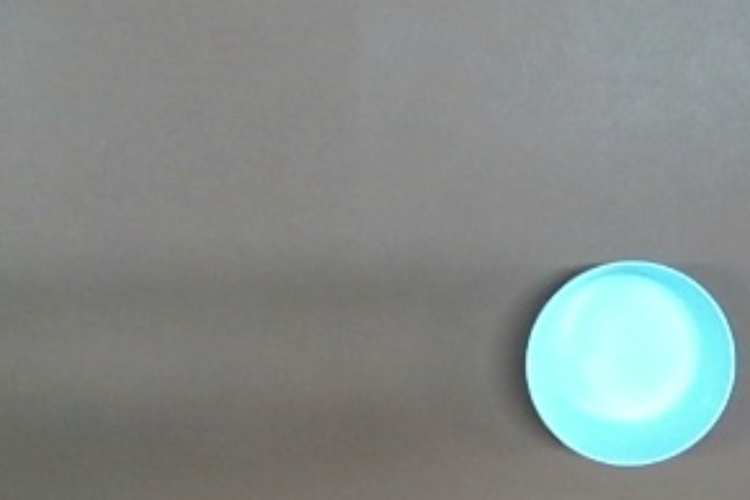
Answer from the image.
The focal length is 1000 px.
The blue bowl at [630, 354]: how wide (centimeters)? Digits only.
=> 12.1
